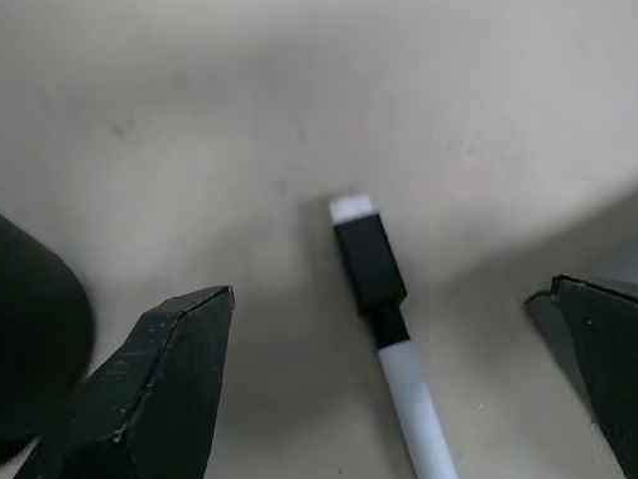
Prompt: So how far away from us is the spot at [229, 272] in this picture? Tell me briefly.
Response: The z-distance from the camera to the spot at [229, 272] is 14 cm.

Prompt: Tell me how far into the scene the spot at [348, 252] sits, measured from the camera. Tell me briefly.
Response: In this image, the depth of the spot at [348, 252] is roughly 14 cm.

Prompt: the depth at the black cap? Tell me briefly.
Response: The black cap appears at a camera distance of 13 cm.

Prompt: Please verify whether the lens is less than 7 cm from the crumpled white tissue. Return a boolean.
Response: I don't see any crumpled white tissue in this image.

